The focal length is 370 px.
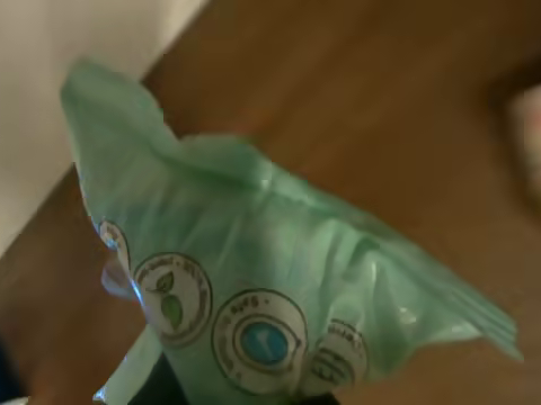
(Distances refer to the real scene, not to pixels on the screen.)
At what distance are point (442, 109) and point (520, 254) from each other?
0.289 feet

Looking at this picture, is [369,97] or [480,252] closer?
[480,252]

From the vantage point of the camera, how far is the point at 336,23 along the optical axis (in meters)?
0.241

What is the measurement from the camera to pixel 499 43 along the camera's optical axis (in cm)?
20.9

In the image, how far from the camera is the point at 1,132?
0.751ft

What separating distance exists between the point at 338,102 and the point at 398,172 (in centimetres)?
5.8

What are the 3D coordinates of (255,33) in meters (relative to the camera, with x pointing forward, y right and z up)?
(0.262, -0.011, 0.122)

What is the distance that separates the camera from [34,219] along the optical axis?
13.90 inches

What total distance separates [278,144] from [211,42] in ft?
0.326

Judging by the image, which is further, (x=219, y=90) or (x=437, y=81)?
(x=219, y=90)

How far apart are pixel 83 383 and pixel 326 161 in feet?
1.006

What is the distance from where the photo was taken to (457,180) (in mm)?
216

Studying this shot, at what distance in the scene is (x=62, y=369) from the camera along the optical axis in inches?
13.49

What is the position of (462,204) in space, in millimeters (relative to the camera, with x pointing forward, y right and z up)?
(215, 106, -1)

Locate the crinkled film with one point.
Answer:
(257, 282)

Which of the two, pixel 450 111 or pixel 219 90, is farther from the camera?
pixel 219 90

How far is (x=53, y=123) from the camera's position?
0.822 feet

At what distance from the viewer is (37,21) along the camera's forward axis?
180 millimetres
